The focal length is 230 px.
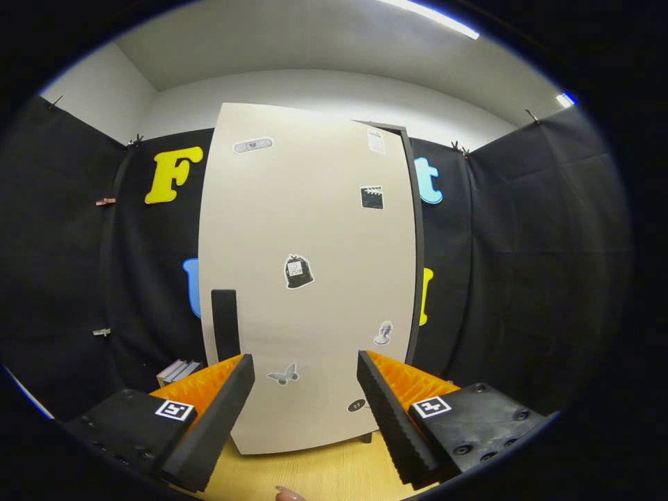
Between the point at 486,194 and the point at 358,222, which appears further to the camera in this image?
the point at 486,194

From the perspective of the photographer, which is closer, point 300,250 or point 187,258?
point 300,250

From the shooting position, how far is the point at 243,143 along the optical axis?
0.862 ft

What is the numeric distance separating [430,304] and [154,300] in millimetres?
1172

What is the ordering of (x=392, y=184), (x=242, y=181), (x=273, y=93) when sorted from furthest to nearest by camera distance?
(x=273, y=93) > (x=392, y=184) > (x=242, y=181)

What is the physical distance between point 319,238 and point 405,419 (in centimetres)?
26.1

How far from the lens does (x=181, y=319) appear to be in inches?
27.47

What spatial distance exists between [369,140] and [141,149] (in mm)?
1109

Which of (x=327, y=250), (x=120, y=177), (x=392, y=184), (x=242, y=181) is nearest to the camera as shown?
(x=242, y=181)

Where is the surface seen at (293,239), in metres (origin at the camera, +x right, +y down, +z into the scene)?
(-0.051, -0.017, 0.287)

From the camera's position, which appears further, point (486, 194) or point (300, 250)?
point (486, 194)

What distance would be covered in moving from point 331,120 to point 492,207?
36.44 inches

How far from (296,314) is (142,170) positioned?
41.40 inches

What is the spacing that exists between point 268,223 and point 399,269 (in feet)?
0.698

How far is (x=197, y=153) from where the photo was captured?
0.752 meters

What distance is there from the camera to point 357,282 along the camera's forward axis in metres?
0.321

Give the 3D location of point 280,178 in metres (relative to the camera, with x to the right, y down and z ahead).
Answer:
(-0.068, -0.111, 0.284)

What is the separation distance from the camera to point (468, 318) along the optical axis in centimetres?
92.9

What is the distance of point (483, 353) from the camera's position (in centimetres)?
78.0

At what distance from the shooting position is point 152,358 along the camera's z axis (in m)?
0.635

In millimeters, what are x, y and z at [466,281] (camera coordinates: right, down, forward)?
(647, 161, 964)

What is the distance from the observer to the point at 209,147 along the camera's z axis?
0.764 meters

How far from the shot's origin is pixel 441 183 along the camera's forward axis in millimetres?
983
